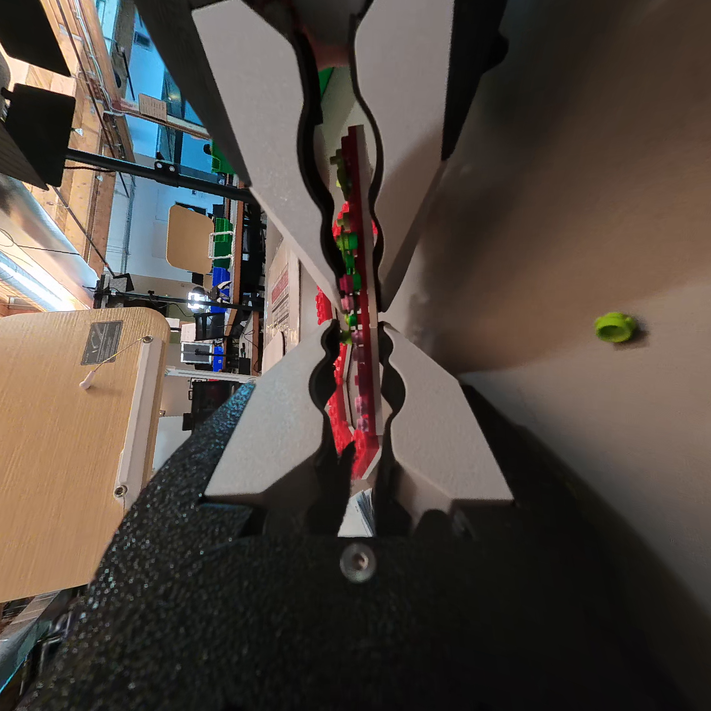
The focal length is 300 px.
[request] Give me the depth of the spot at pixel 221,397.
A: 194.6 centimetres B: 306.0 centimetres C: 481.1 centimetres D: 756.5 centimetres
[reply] B: 306.0 centimetres
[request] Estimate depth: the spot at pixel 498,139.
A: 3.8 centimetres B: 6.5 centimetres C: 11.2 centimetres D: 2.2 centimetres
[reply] C: 11.2 centimetres
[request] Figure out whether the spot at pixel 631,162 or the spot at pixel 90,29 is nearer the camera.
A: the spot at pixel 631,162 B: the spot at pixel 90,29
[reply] A: the spot at pixel 631,162
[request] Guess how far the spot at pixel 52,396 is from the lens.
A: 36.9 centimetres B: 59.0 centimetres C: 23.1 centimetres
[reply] A: 36.9 centimetres
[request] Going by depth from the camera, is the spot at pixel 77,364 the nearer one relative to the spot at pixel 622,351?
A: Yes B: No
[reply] B: No
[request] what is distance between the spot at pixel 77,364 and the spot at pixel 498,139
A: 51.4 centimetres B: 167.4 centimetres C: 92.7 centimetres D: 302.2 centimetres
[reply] A: 51.4 centimetres
